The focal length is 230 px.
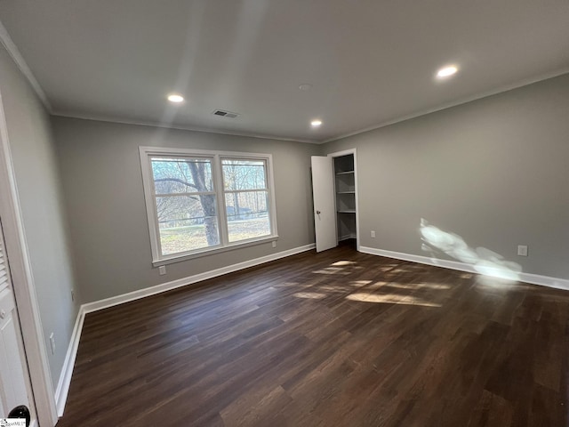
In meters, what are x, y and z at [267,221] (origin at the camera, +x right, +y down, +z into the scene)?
(-0.34, 0.15, 4.45)

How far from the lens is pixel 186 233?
355cm

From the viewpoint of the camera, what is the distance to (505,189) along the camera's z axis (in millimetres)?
2854

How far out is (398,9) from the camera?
1.42m

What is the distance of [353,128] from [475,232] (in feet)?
8.31

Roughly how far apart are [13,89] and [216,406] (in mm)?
2477

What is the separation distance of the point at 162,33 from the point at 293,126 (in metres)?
2.56

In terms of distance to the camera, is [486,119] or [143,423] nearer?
[143,423]

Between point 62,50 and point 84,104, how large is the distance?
42.2 inches

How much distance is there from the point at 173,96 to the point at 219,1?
140cm

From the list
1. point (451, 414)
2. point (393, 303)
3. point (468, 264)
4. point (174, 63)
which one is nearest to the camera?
point (451, 414)

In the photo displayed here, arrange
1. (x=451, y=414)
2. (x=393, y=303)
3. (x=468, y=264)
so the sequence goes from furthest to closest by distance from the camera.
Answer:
1. (x=468, y=264)
2. (x=393, y=303)
3. (x=451, y=414)

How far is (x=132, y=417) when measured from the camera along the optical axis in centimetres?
138

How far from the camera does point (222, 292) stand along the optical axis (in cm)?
311

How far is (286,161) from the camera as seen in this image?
15.2ft

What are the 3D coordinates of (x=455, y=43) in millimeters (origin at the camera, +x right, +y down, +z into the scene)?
(1362, -1355, 1796)

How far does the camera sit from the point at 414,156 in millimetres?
3652

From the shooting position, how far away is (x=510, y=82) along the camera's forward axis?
8.55 ft

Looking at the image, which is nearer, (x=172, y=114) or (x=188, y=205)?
(x=172, y=114)

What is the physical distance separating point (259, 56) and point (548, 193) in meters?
3.46

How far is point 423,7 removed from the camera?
142cm

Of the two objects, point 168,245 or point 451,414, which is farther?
point 168,245

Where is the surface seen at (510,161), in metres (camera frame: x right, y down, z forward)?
(2.80, -0.64, 2.79)
